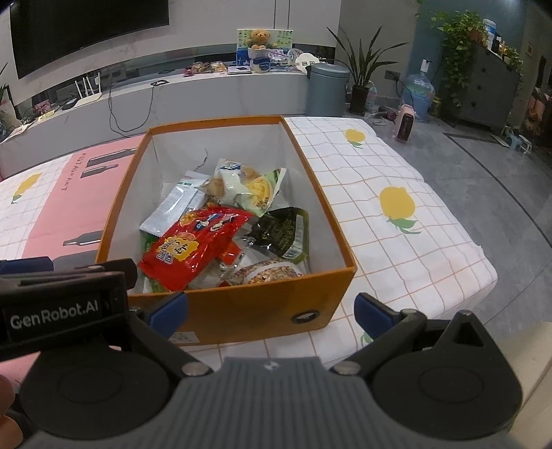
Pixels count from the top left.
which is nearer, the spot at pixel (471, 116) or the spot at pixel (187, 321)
the spot at pixel (187, 321)
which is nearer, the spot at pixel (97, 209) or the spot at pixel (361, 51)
the spot at pixel (97, 209)
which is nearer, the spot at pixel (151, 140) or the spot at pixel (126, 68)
the spot at pixel (151, 140)
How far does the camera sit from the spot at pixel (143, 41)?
1181 millimetres
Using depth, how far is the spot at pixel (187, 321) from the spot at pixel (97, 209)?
324 millimetres
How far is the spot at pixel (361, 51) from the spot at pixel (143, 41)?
1513 millimetres
